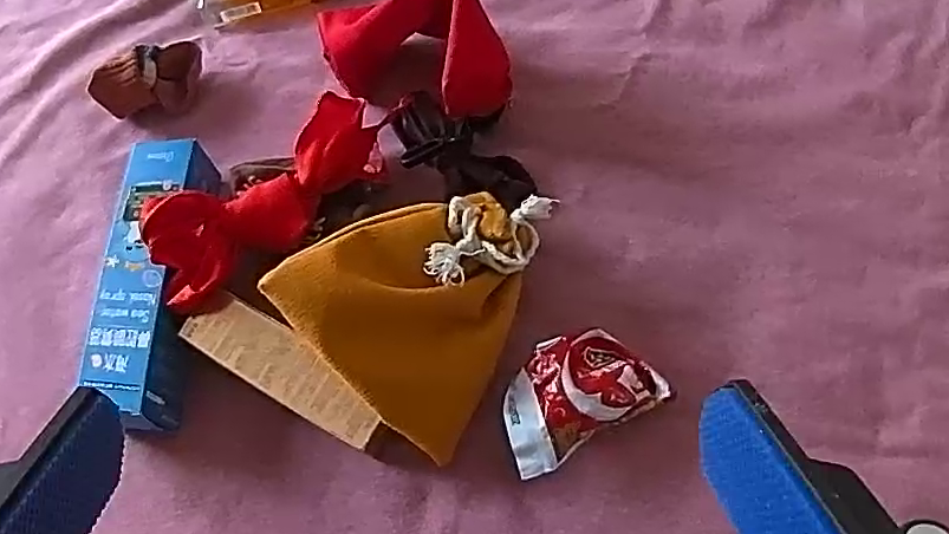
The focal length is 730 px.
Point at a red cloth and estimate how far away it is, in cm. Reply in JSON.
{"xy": [194, 233], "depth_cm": 39.2}
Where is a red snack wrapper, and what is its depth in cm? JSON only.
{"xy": [582, 383], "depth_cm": 34.4}
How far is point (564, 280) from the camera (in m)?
0.412
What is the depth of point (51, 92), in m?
0.541
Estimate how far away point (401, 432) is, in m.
0.346
